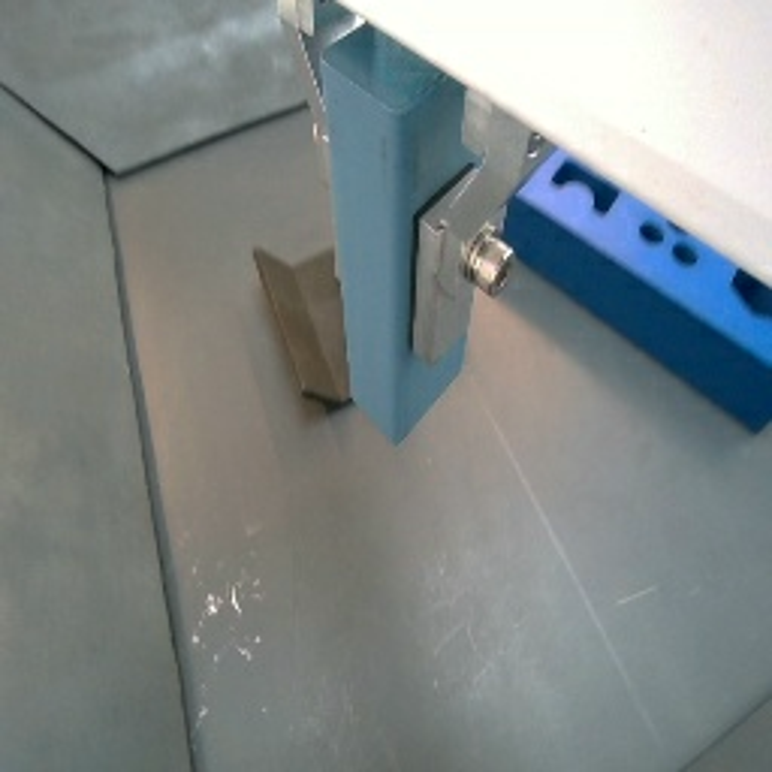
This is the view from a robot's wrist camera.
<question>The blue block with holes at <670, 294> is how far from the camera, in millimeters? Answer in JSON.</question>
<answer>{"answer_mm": 342}</answer>
